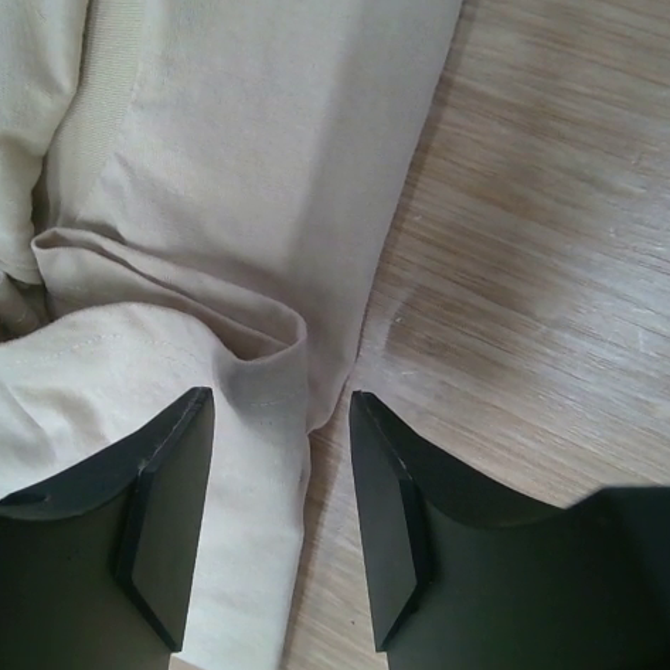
(1) What is the depth value of the tan t-shirt at pixel (201,165) in cm? Number only.
Solution: 15.2
(2) Camera view: the tan t-shirt at pixel (201,165) left or right of the gripper?
Solution: left
